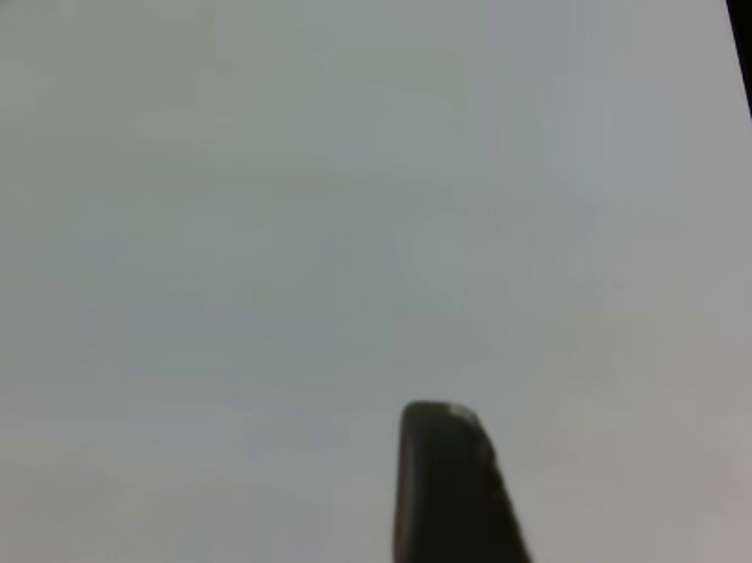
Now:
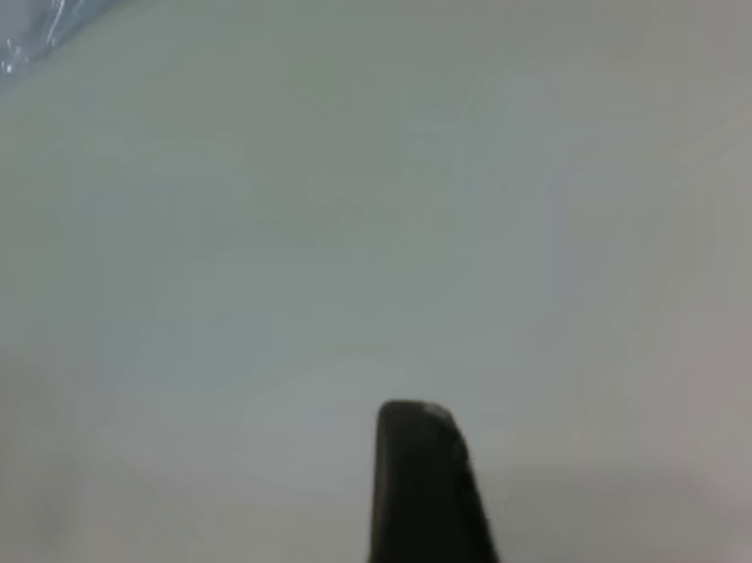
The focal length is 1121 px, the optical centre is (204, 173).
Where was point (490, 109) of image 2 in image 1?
[208, 129]
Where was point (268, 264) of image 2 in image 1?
[14, 256]
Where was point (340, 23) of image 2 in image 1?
[80, 64]
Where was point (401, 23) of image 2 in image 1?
[132, 64]
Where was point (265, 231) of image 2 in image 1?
[11, 229]
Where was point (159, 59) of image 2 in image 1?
out of view
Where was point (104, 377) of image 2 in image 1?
out of view
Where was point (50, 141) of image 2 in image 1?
out of view
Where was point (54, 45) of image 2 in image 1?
out of view
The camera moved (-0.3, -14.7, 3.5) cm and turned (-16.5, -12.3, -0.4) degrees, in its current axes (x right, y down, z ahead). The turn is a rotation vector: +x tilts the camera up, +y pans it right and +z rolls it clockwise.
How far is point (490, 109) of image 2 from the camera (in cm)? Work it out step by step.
Match in image 1: (208, 129)
Lens distortion: small
Without the rotation = (208, 129) rotated by (16.5, 12.3, 0.4) degrees = (463, -213)
Parallax in y = -213 − 109 = -322 px
Pixels from centre = -213 − 173 = -386 px
Depth = (focal length × move down − pixels from centre × move ahead) ÷ parallax = (1121 × (-14.7) − (-386) × 3.5) ÷ (-322) = (-16478.7 − (-1351)) ÷ (-322) = -15127.7 ÷ (-322) = 47.0 cm
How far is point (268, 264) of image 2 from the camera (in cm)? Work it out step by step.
Match in image 1: (14, 256)
Lens distortion: small
Without the rotation = (14, 256) rotated by (16.5, 12.3, 0.4) degrees = (257, -71)
Parallax in y = -71 − 264 = -335 px
Pixels from centre = -71 − 173 = -244 px
Depth = (focal length × move down − pixels from centre × move ahead) ÷ parallax = (1121 × (-14.7) − (-244) × 3.5) ÷ (-335) = (-16478.7 − (-854)) ÷ (-335) = -15624.7 ÷ (-335) = 46.6 cm
